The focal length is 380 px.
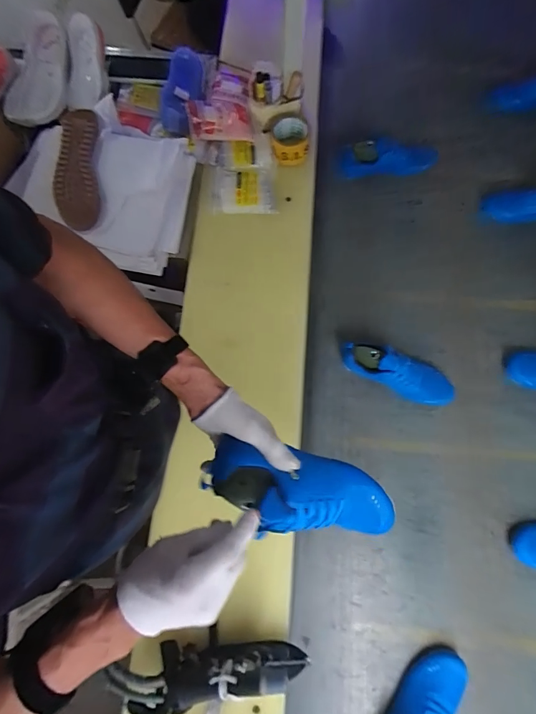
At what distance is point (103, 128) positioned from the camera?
0.884m

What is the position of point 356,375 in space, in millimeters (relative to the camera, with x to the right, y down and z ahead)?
(197, 41, 842)

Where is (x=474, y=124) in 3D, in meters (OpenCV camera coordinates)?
(0.604, -0.678, 1.103)

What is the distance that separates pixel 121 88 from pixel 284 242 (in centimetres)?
57.9

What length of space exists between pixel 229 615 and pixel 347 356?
0.521 metres

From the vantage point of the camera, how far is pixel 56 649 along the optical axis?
0.340 metres

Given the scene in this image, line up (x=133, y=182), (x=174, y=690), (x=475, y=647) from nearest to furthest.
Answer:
(x=174, y=690) < (x=475, y=647) < (x=133, y=182)

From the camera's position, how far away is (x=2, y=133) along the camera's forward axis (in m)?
0.844

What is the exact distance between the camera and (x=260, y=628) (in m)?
0.643

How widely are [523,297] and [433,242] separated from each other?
0.244 metres

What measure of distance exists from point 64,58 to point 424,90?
100.3 centimetres

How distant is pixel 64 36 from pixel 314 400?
1.061 metres

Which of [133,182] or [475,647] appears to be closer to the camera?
[475,647]

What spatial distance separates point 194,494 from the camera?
66.3cm

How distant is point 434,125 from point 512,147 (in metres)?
0.225

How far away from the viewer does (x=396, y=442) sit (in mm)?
792

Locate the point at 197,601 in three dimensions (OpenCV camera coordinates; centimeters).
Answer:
(-6.2, 21.5, 33.1)

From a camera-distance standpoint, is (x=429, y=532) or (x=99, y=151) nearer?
(x=429, y=532)

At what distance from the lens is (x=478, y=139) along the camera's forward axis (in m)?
1.087

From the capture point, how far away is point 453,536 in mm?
751

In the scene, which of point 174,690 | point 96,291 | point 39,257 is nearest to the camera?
point 39,257

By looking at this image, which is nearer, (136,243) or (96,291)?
(96,291)

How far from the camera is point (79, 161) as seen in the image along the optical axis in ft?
2.823
